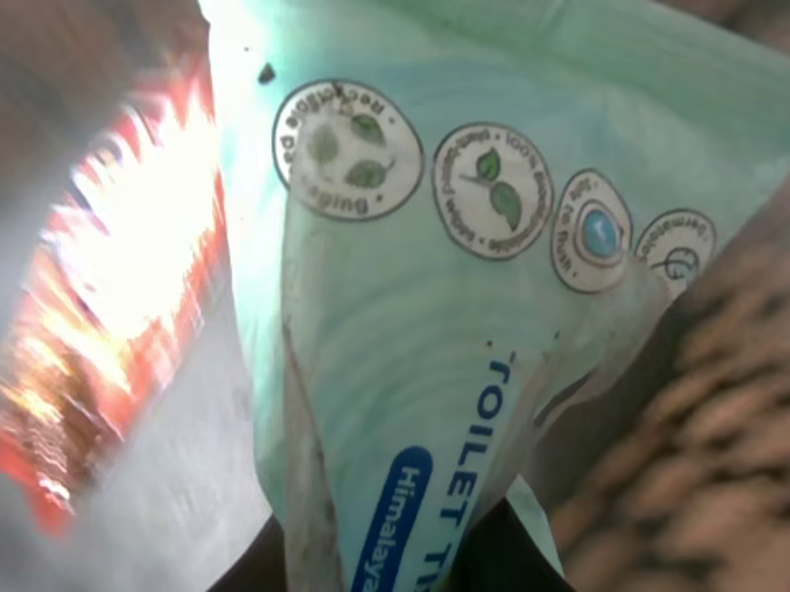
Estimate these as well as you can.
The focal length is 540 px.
What's the actual width across the package located at x=107, y=319 (cm)? A rough figure will do.
=> roughly 6 cm
In this picture, how far from the camera is the package located at x=107, y=319 (cm)? A rough figure will do.
=> roughly 20 cm
From end to end, how long is the package located at x=107, y=319 (cm)? A rough figure will do.
=> roughly 19 cm
